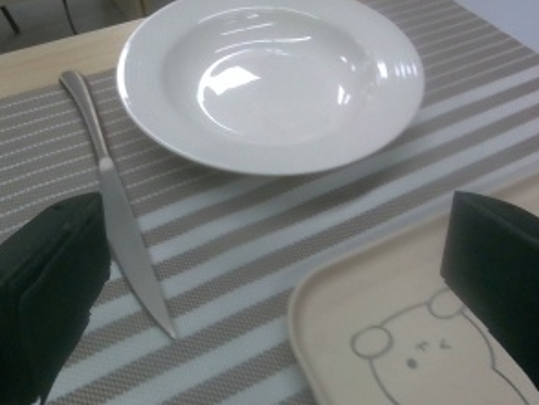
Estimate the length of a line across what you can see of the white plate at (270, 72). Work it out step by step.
Real size ≈ 20.2 cm
Opposite edges: (118, 79), (422, 79)
Size in the image = 422 − 118 = 304 px
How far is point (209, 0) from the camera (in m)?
0.33
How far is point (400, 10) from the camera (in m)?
0.37
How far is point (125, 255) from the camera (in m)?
0.22
